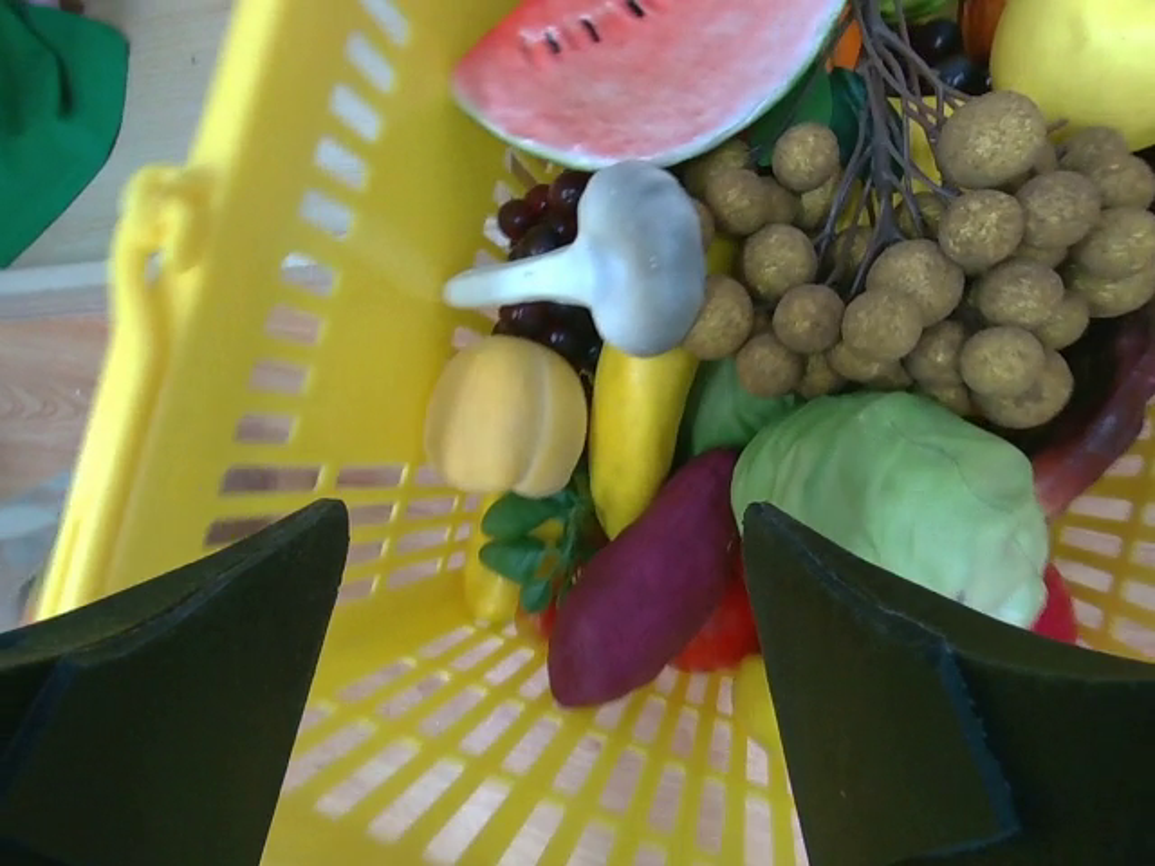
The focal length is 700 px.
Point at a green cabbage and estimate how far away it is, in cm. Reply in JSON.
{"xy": [903, 489], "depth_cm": 19.4}
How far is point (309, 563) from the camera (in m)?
0.128
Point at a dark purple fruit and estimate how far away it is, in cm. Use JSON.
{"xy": [641, 605], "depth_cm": 25.3}
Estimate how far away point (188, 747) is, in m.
0.089
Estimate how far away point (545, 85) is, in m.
0.232
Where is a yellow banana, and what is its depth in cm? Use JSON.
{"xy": [636, 435], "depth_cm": 26.5}
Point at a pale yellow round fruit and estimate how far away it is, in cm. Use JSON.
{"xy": [508, 415], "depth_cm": 25.0}
